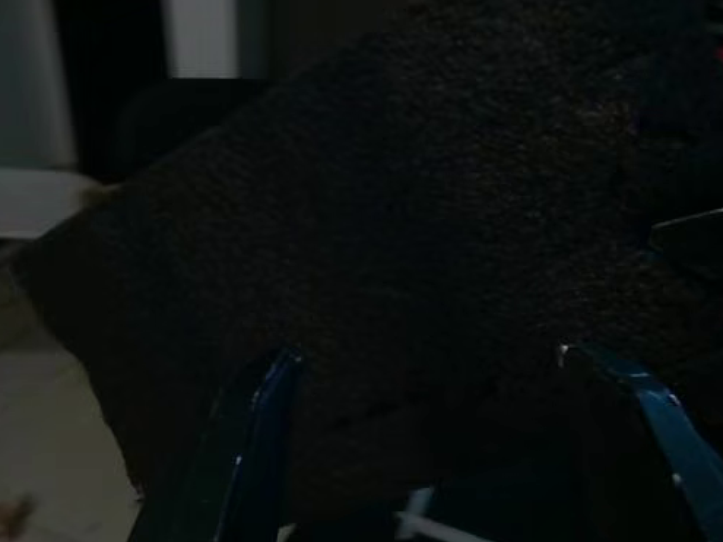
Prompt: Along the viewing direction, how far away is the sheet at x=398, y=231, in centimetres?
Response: 18

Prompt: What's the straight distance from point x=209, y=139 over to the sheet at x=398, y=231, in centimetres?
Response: 7

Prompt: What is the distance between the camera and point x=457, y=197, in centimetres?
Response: 18

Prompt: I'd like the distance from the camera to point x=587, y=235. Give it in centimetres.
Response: 16

